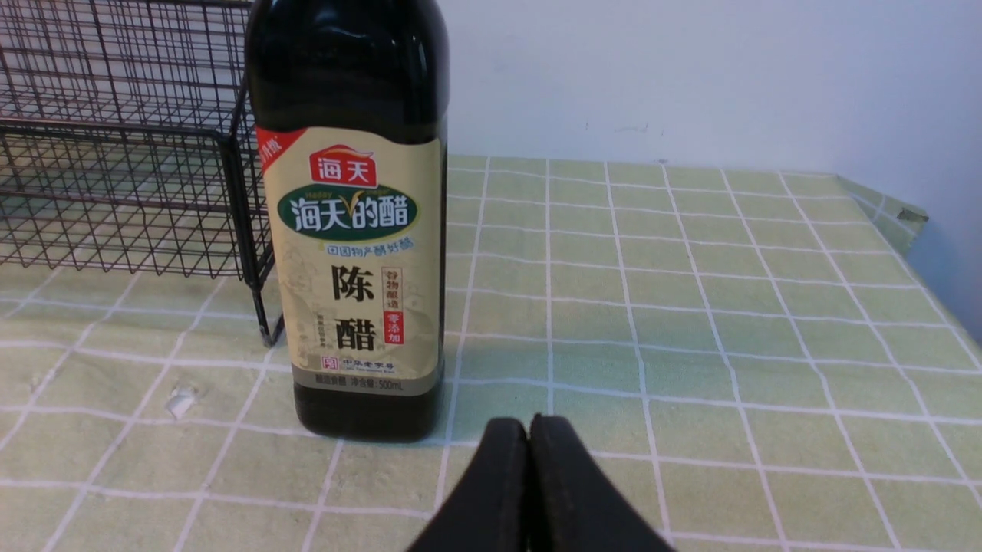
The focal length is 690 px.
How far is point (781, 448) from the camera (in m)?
0.33
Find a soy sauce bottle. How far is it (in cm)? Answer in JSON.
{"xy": [346, 56], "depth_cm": 20.9}
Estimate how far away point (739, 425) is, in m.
0.34
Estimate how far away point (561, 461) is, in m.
0.10
